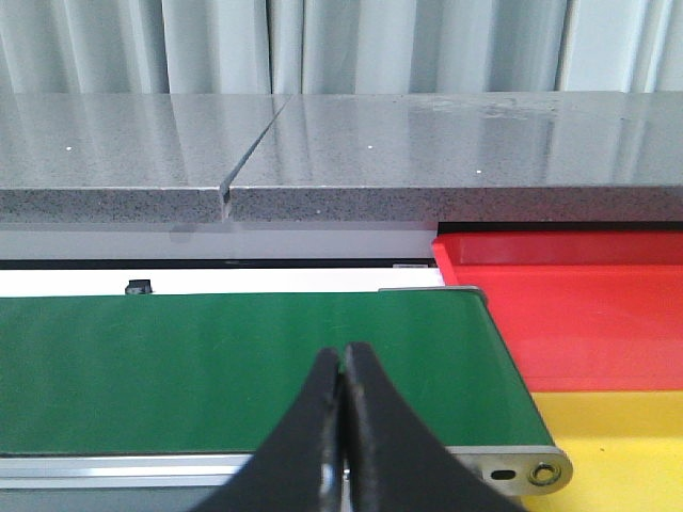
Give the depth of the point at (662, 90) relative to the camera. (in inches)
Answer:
40.0 inches
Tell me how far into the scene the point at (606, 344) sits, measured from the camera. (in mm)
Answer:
431 millimeters
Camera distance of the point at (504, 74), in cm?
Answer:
104.0 centimeters
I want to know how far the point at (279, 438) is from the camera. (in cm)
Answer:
7.8 centimeters
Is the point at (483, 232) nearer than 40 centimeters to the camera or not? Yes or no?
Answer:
no
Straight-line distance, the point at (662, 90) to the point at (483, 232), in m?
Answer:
0.722 meters
